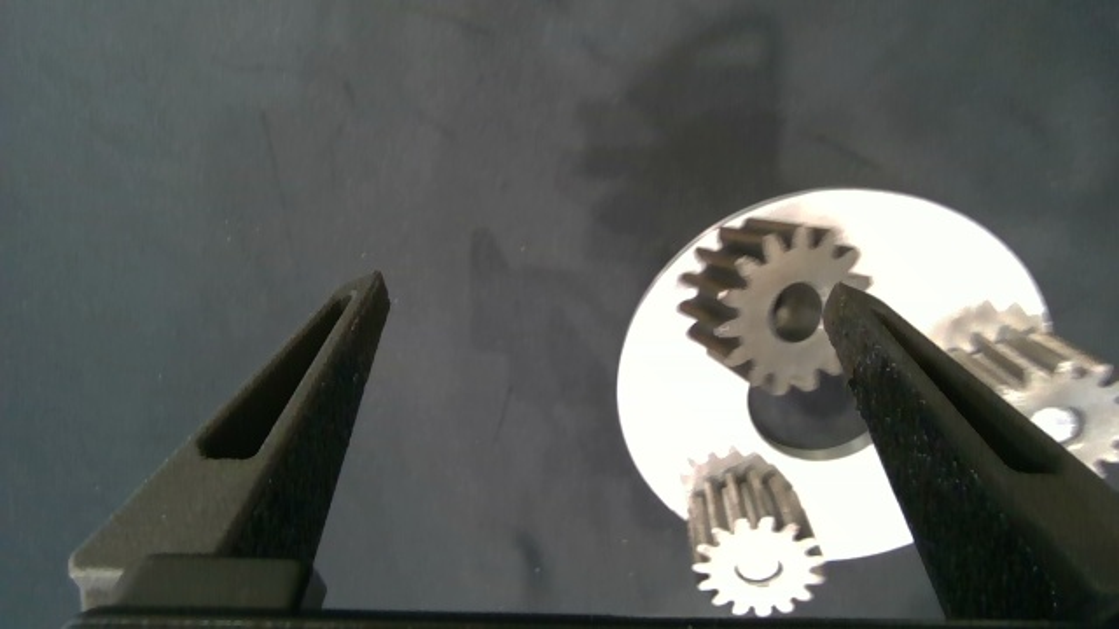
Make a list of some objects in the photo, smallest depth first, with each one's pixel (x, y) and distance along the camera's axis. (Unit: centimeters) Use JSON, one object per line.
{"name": "metal gear", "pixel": [756, 306], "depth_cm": 14.7}
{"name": "metal gear", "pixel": [1069, 393], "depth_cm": 15.2}
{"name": "white round plate", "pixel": [931, 262], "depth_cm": 17.2}
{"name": "metal gear", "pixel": [754, 546], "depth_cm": 17.6}

